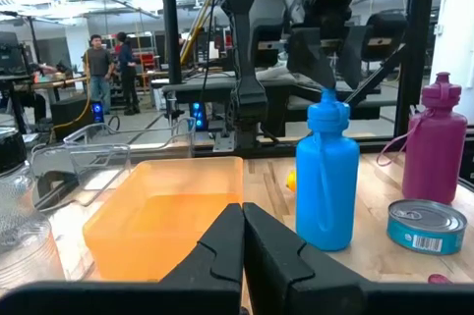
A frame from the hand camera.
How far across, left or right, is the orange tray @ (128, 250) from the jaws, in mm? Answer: 105 mm to the left.
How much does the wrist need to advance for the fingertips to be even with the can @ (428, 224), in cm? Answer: I'd say 23.8 cm.
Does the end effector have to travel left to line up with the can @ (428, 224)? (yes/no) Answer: No
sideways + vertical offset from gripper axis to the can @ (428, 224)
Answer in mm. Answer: Shift 250 mm to the right and 150 mm down.
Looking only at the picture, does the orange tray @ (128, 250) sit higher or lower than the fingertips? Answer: In the picture, the orange tray @ (128, 250) appears lower than the fingertips.
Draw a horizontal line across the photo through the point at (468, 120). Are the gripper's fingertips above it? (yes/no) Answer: No.
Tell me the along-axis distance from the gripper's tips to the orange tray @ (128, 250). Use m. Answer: Still 0.200 m.
